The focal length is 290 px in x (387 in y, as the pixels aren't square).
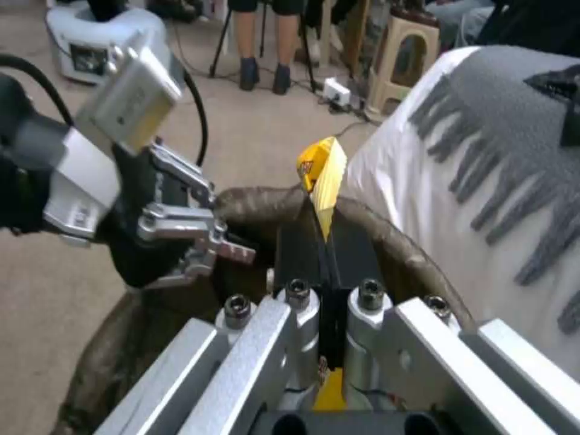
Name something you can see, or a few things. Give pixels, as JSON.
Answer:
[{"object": "yellow wrapper", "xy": [320, 172]}]

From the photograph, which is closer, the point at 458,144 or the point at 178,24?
the point at 458,144

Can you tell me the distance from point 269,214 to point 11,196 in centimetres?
17.2

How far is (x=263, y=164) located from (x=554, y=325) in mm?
1019

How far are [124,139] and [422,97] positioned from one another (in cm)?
57.7

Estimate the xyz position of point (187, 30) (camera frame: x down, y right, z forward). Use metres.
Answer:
(-1.089, -0.798, 2.248)

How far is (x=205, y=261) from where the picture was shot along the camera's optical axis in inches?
8.91

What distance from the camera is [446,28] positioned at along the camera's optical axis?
5.053 ft

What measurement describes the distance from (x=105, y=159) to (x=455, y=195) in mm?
493

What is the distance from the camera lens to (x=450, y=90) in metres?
0.532

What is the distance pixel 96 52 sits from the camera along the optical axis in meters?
1.257

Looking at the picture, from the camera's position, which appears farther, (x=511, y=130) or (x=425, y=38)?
(x=425, y=38)

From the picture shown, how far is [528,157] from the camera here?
374 mm

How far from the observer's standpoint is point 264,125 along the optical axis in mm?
1451

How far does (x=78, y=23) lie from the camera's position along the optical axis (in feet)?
4.089

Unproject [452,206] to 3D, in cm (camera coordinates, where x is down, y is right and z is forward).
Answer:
(-1.5, 27.1, 49.1)

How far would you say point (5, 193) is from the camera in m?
0.190

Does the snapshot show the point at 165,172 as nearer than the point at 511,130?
Yes
